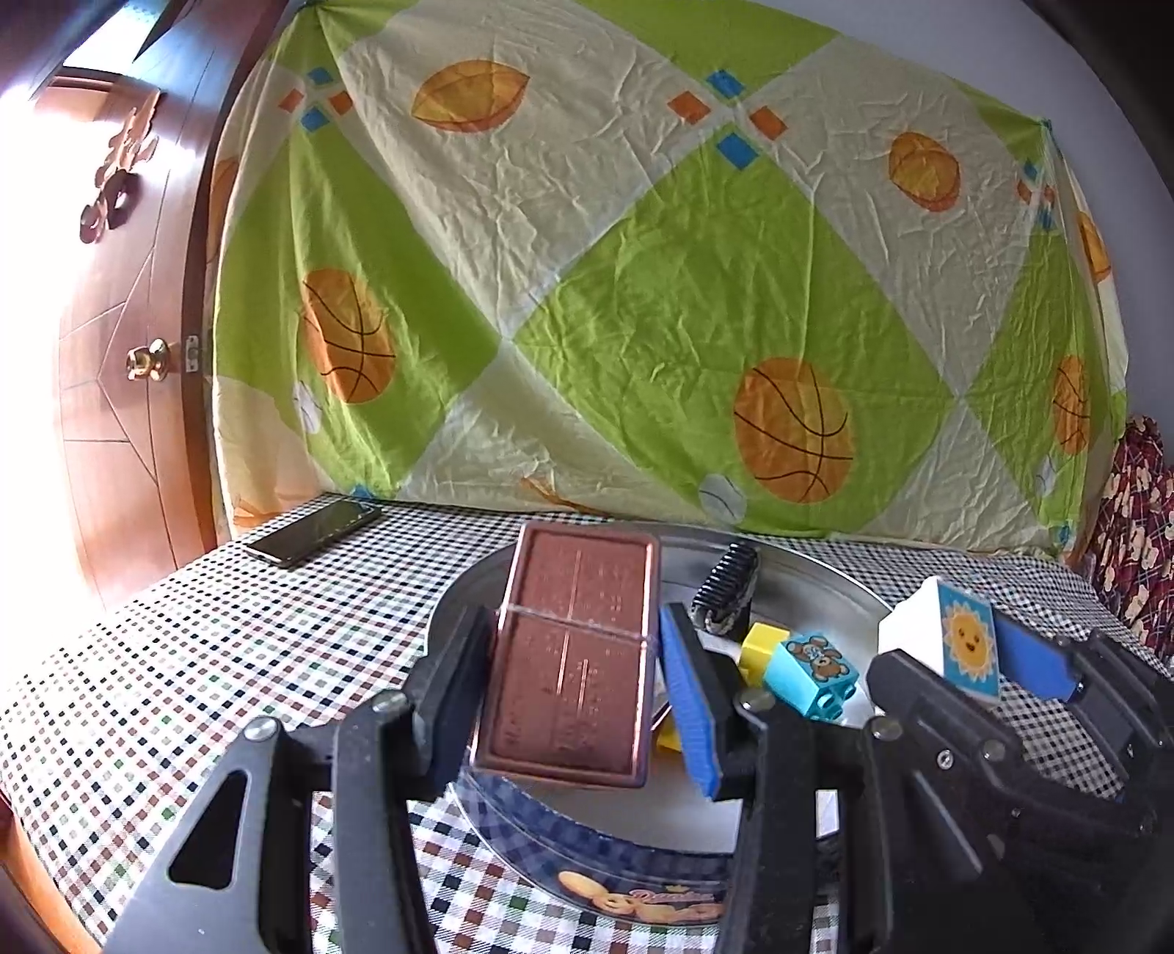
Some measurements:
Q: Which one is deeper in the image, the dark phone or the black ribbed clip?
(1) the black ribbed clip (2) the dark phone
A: (2)
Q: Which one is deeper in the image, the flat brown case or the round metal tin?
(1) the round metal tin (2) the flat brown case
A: (1)
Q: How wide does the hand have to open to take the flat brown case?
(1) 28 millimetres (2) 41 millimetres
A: (2)
